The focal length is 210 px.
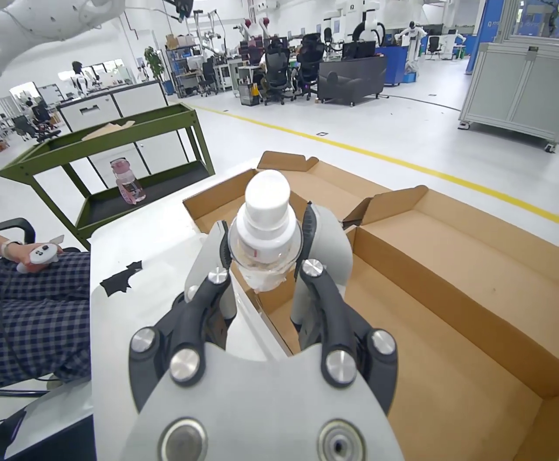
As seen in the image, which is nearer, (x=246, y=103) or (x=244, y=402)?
(x=244, y=402)

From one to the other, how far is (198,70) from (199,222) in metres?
6.364

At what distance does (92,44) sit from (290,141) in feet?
19.232

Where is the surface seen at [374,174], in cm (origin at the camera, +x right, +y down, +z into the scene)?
(91.0, -42.0, 178.2)

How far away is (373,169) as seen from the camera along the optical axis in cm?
184.6

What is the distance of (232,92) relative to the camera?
5.626 meters

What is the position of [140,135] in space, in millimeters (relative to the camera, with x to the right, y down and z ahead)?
(-491, -332, 778)

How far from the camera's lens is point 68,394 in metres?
0.482

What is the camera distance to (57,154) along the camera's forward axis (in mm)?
691

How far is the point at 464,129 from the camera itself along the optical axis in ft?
7.179

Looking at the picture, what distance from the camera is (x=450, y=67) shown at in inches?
177.93

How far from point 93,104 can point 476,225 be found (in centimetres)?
217.1

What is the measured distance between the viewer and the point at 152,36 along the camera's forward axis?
5.080 meters

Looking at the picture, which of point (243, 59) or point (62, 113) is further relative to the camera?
point (243, 59)

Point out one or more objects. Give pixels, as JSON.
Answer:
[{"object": "small clear bottle", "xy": [267, 192]}]

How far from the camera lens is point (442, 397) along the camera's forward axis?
22.0 centimetres

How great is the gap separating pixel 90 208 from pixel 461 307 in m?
1.433

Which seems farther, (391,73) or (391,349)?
(391,73)
